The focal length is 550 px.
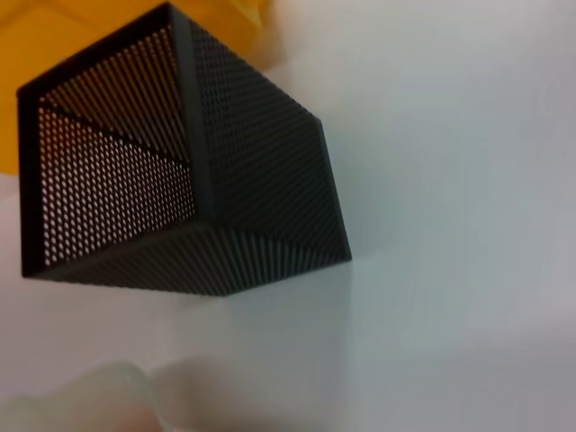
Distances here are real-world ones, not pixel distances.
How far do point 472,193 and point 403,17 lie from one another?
8.9cm

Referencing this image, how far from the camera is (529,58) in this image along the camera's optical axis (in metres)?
0.22

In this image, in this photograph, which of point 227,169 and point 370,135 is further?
point 370,135

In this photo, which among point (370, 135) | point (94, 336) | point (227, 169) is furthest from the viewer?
point (94, 336)

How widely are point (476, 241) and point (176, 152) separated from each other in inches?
5.39

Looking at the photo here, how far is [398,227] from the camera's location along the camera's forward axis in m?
0.23

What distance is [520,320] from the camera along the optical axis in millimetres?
204

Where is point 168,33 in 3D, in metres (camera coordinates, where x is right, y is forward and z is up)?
(-0.038, 0.183, 0.061)

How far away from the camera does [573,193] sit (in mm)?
203

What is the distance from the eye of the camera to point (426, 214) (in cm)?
22.9

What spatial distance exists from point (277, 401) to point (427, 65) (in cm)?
16.3

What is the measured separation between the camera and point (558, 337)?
0.646ft

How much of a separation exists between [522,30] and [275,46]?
11.8 cm

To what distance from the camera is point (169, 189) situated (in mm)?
247

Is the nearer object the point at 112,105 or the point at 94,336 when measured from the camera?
the point at 112,105

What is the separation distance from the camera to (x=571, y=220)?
20.2cm

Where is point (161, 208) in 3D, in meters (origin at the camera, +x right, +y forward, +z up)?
(-0.053, 0.240, 0.004)
